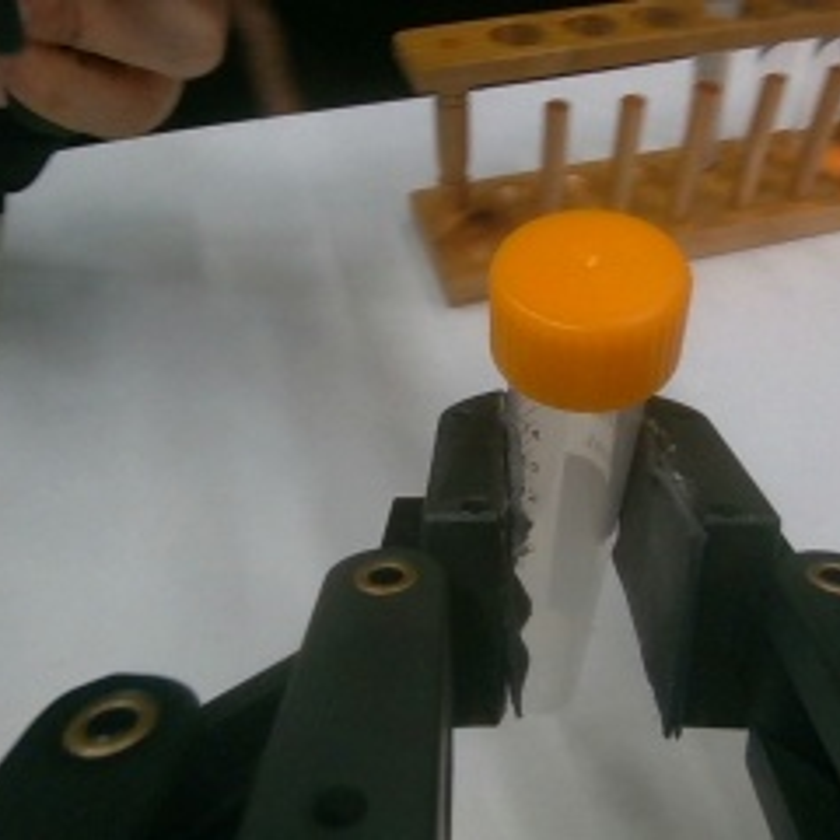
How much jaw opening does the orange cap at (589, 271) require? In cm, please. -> 1.6
